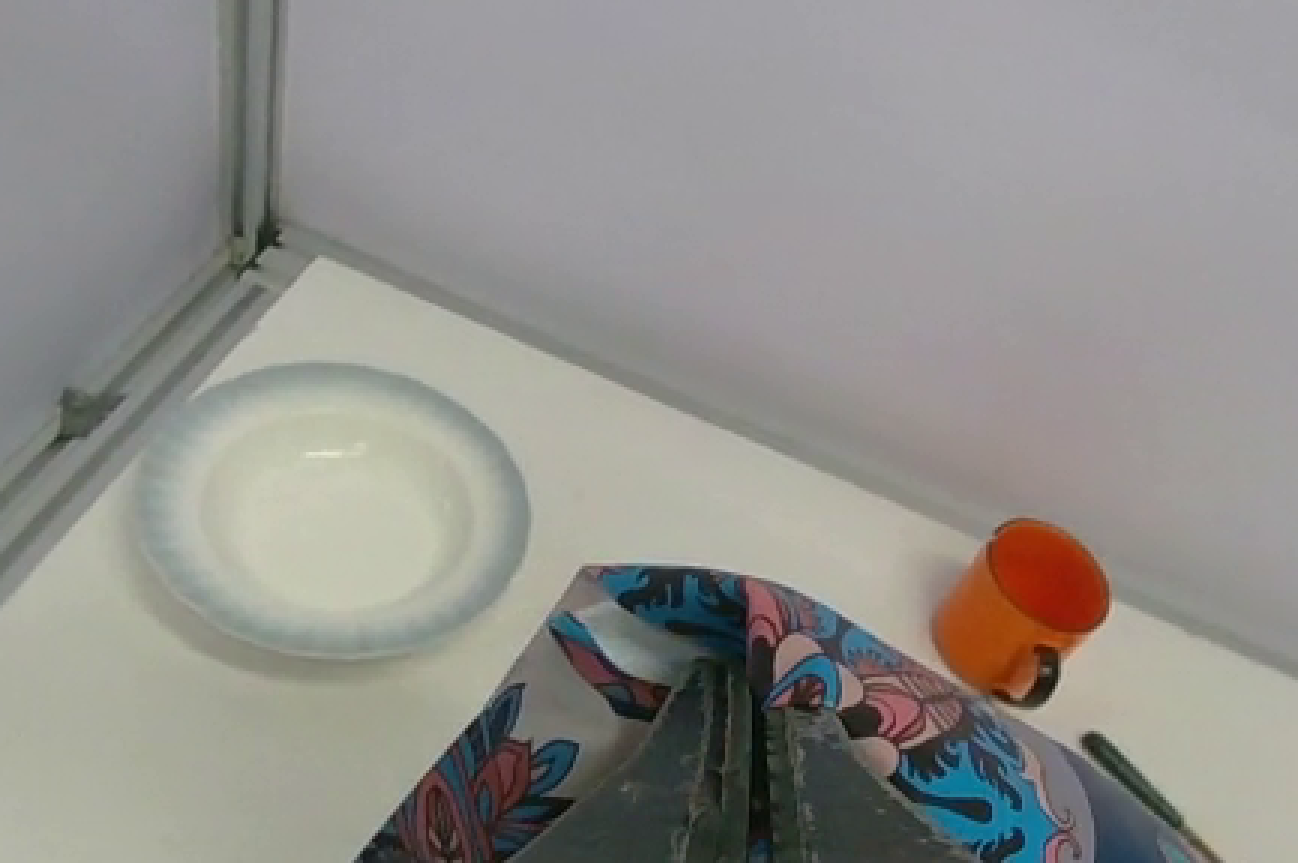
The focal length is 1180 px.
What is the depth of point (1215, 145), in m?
0.659
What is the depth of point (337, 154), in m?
0.799
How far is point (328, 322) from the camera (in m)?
0.789
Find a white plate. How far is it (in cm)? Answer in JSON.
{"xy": [328, 510], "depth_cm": 67.8}
